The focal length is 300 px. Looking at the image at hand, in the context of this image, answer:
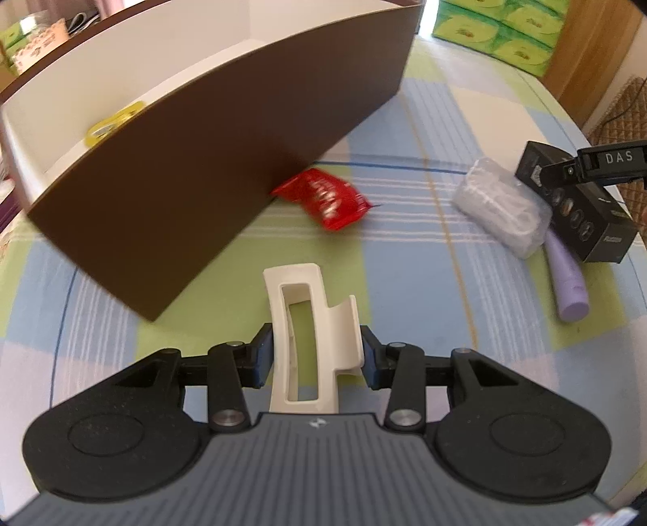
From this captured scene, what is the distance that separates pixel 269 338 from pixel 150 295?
0.07 m

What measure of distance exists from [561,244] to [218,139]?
271 mm

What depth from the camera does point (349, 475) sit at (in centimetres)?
4.2

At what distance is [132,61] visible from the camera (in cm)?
23.4

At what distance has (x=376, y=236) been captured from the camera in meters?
0.21

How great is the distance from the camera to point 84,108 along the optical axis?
0.22 m

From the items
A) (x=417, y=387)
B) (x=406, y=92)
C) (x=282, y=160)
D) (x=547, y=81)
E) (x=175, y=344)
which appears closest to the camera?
(x=417, y=387)

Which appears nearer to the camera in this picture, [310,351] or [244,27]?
[310,351]

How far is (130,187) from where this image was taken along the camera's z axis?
99mm

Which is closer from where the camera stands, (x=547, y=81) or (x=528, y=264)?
(x=528, y=264)

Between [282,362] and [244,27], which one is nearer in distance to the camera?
[282,362]

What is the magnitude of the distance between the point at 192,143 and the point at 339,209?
0.10 metres

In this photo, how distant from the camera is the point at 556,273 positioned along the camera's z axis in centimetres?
18.8

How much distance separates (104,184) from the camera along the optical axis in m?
0.09

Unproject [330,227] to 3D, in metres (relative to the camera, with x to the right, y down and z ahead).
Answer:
(0.008, -0.018, 0.184)

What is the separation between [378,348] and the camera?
11.2cm

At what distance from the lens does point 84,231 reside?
3.48 inches

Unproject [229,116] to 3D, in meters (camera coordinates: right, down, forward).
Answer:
(-0.040, -0.064, 0.123)

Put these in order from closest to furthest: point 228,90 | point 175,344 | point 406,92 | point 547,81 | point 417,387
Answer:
1. point 417,387
2. point 228,90
3. point 175,344
4. point 406,92
5. point 547,81

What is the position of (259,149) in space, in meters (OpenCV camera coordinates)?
(-0.033, -0.060, 0.160)

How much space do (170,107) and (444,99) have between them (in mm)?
333

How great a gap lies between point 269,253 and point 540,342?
20.9 centimetres

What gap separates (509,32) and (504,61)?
6.9 centimetres
